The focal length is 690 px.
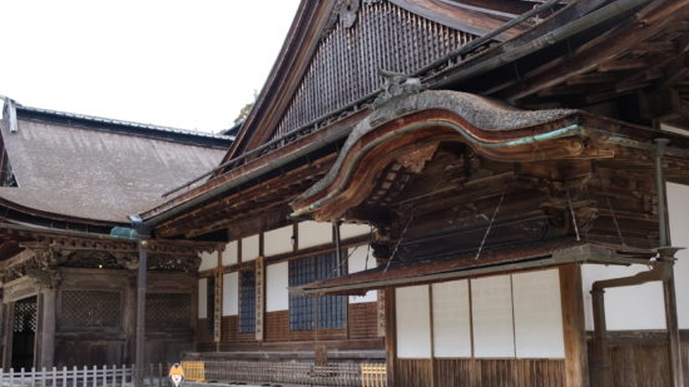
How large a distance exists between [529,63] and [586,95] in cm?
90

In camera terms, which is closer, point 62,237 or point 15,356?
point 62,237

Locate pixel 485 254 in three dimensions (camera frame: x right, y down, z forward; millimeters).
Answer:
(1540, 672, 7545)

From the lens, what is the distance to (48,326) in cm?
1650

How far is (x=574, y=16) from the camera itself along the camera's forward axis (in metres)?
6.82

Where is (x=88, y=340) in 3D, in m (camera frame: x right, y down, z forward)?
(-6.40, 3.66, 17.08)

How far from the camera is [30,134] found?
21105 mm

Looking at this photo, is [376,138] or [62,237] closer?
[376,138]

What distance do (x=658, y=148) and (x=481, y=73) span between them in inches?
84.6

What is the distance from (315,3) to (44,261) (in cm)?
894

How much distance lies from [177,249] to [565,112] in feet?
42.9

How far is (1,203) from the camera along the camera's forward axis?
48.8 ft

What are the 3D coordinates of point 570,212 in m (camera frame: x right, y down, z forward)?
(2.39, 0.20, 7.33)

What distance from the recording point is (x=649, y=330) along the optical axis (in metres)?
7.71

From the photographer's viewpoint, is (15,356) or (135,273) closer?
(135,273)

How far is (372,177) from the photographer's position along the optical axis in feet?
27.8

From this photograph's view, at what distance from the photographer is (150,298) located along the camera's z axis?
17.6 meters

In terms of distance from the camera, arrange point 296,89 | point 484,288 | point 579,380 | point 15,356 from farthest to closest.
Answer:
point 15,356, point 296,89, point 484,288, point 579,380

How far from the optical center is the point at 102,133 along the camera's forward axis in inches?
899

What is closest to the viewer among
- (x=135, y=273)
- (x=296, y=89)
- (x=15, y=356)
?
(x=296, y=89)

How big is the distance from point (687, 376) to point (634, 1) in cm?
448

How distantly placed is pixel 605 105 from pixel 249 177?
6.11 metres

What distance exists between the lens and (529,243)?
759 centimetres
